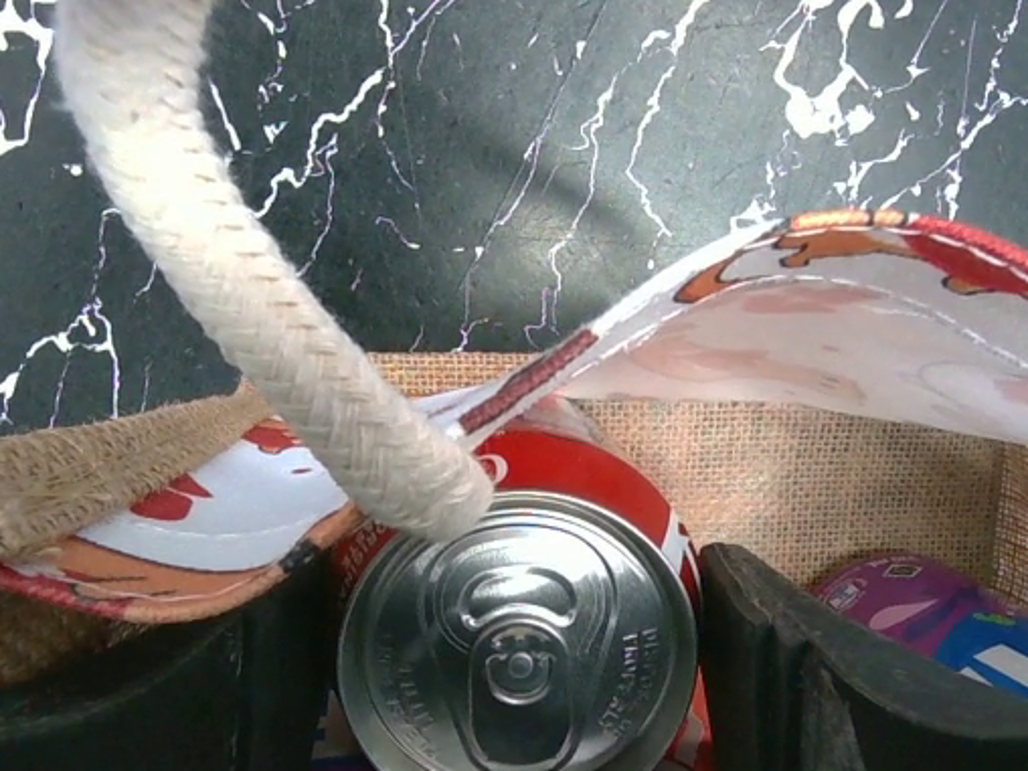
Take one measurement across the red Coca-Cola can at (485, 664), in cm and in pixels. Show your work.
True size ≈ 6.0 cm
Endpoints: (362, 750), (683, 527)
Size in pixels = √((683 − 362)² + (750 − 527)²) = 391 px
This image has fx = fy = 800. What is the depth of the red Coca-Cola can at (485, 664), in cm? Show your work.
Depth = focal length × true size ÷ size in pixels = 800 × 6.0 ÷ 391 = 12.3 cm
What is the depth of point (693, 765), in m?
0.137
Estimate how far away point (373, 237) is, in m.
0.214
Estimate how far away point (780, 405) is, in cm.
22.7
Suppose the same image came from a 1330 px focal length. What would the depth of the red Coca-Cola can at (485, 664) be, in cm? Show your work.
Depth = focal length × true size ÷ size in pixels = 1330 × 6.0 ÷ 391 = 20.4 cm
